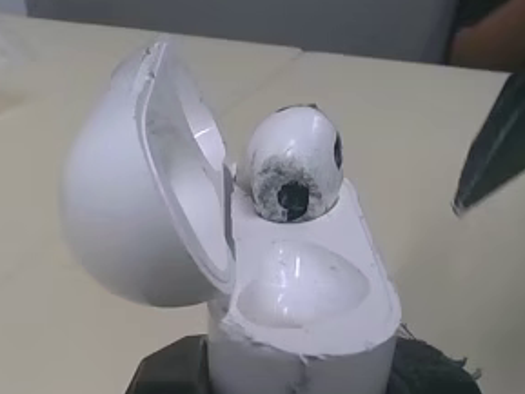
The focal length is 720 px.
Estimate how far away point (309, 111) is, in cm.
8.7
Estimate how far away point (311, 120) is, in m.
0.09
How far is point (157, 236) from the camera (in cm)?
7.2
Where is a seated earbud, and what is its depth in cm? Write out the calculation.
Position in the image: (293, 162)
Edge pixels: (290, 108), (290, 222)
Size in the image = 222 − 108 = 114 px
Physical size ≈ 1.4 cm
Distance from the camera = focal length × physical size / size in the image = 720 × 1.4 / 114 = 8.8 cm
